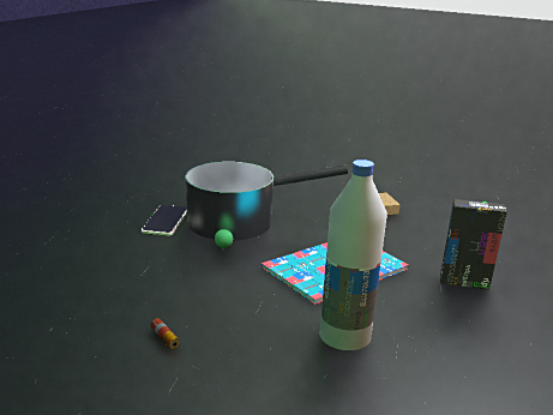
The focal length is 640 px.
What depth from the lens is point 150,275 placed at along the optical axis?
126.8cm

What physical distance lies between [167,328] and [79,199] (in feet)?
2.170

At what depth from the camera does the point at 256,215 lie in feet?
4.669

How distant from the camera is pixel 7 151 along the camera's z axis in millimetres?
1921

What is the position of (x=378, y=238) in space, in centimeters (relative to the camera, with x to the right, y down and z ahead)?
(15.6, 4.7, 99.1)

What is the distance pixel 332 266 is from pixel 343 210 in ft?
0.320

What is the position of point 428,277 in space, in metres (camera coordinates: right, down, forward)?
(0.307, 0.142, 1.301)

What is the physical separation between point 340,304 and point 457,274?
34.5 cm

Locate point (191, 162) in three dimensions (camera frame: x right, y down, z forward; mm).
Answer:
(-248, -130, 1887)

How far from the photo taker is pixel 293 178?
146.7 cm

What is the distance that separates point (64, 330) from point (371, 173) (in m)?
0.578

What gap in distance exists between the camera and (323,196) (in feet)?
5.523

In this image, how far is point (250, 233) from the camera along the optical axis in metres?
1.432

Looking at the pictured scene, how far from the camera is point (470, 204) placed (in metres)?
1.224

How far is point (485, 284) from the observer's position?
1.261 m

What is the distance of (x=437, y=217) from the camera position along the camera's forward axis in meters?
1.580
